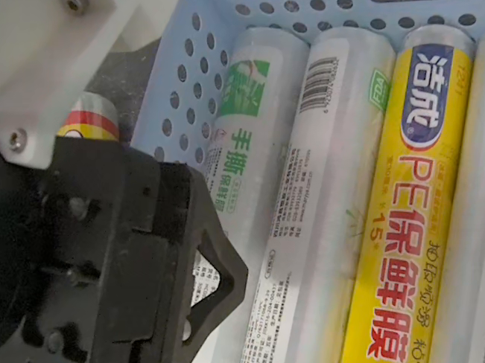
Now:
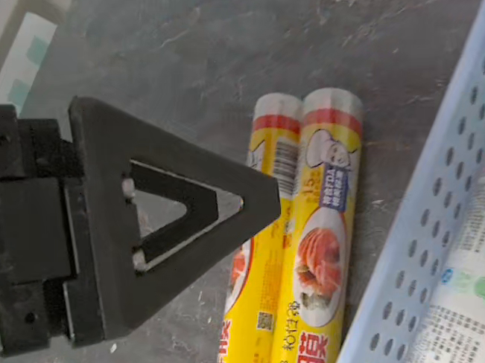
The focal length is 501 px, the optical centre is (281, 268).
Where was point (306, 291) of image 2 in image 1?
hidden
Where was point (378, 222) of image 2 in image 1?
hidden
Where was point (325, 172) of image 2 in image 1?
hidden
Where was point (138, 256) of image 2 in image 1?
moved
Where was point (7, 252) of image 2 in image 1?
moved
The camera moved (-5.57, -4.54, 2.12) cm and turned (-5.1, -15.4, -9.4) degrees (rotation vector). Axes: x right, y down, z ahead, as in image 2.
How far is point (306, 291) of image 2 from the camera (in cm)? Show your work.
Same point in image 1: hidden, so can't triangulate
Estimated depth ≈ 29.9 cm
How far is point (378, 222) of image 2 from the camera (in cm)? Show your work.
Same point in image 1: hidden, so can't triangulate
Estimated depth ≈ 32.9 cm
